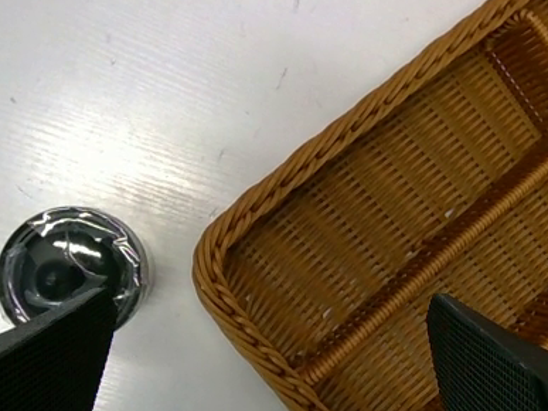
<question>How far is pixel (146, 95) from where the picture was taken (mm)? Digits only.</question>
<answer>356</answer>
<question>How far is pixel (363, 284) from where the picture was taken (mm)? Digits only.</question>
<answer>364</answer>
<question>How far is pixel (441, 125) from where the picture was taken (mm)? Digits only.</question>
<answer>381</answer>
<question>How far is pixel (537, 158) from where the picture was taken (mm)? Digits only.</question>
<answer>358</answer>
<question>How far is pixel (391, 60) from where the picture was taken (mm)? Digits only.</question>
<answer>386</answer>
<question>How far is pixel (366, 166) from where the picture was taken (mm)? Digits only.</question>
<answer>369</answer>
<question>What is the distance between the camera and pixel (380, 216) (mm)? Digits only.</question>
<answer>369</answer>
